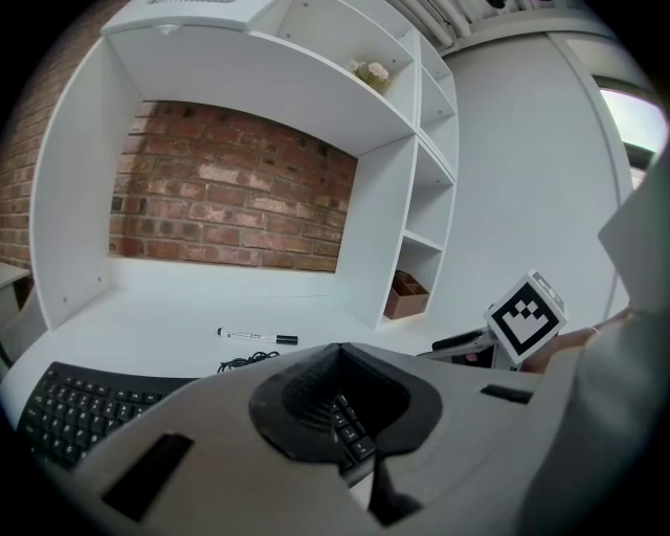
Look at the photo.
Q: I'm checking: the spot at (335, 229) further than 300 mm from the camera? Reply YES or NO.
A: YES
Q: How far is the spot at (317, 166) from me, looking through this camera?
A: Close to 503 mm.
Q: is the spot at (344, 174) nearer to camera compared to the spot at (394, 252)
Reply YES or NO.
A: NO
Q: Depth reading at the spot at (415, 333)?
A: I'd estimate 391 mm.
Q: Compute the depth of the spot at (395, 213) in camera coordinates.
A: 356 mm or so.
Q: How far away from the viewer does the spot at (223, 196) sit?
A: It's 380 mm away.
